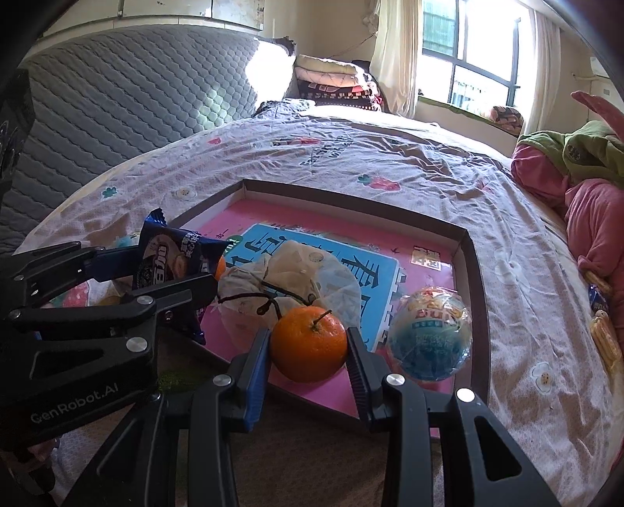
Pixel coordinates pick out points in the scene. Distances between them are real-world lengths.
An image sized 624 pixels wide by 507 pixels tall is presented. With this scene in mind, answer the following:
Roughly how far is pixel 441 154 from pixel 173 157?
0.726 meters

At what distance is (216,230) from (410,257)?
21.9cm

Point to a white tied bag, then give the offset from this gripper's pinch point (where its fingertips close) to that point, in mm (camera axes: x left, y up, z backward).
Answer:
[288,281], offset (14, 32, -11)

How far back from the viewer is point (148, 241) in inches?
4.66

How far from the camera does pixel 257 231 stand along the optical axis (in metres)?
0.264

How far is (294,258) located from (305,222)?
138 mm

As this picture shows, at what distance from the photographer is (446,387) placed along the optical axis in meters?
0.126

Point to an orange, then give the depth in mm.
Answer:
(309,344), 99 mm

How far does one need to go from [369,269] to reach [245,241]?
0.429 ft

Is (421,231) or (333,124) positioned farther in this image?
(333,124)

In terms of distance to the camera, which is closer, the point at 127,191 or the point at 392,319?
the point at 392,319

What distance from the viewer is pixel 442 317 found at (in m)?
0.111

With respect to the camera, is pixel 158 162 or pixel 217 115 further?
pixel 217 115

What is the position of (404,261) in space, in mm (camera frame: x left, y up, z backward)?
(-93, 11, -224)

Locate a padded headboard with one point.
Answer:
[117,100]

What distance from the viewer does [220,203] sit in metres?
0.289

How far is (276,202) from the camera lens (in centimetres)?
30.7

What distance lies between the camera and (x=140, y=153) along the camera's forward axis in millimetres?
576

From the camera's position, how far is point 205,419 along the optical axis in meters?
0.056

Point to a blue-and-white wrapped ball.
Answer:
(430, 344)

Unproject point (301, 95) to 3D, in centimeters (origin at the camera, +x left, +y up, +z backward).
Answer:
(6.2, 136.9, -148.0)
